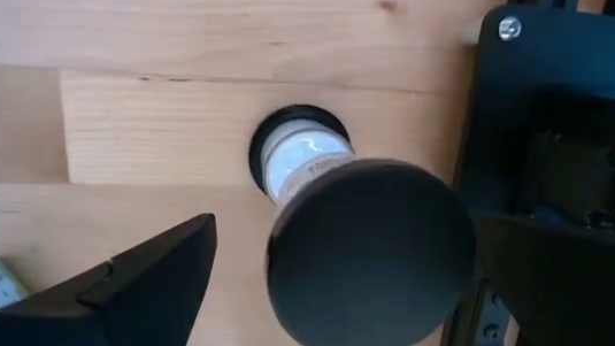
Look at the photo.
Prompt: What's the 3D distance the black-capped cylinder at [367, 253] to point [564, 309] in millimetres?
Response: 40 mm

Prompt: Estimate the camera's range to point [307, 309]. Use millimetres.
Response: 79 mm

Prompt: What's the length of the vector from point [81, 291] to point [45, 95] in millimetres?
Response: 115 mm

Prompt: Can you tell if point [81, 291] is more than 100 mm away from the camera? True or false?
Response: False

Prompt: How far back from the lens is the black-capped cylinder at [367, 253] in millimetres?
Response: 79 mm

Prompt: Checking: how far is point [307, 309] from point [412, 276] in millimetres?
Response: 24 mm

